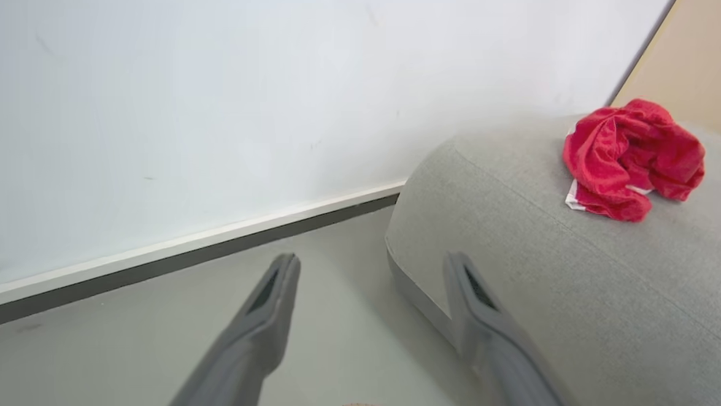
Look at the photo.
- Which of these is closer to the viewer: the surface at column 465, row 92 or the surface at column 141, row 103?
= surface at column 141, row 103
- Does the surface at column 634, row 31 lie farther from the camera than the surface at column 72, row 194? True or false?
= true
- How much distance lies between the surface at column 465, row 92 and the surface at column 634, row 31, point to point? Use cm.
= 87
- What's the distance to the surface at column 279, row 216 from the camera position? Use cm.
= 71
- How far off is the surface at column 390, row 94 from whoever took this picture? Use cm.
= 72
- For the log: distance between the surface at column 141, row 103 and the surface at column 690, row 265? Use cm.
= 68
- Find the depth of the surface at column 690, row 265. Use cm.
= 37
